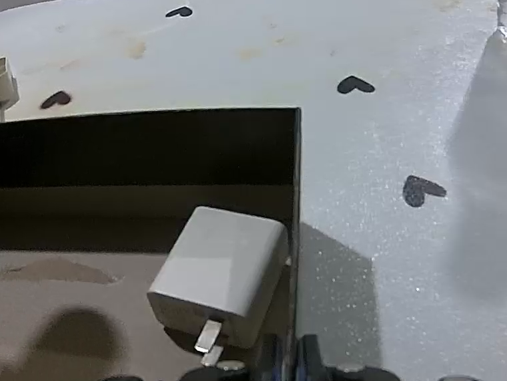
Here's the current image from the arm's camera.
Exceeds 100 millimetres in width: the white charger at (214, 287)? no
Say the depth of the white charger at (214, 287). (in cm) 19.2
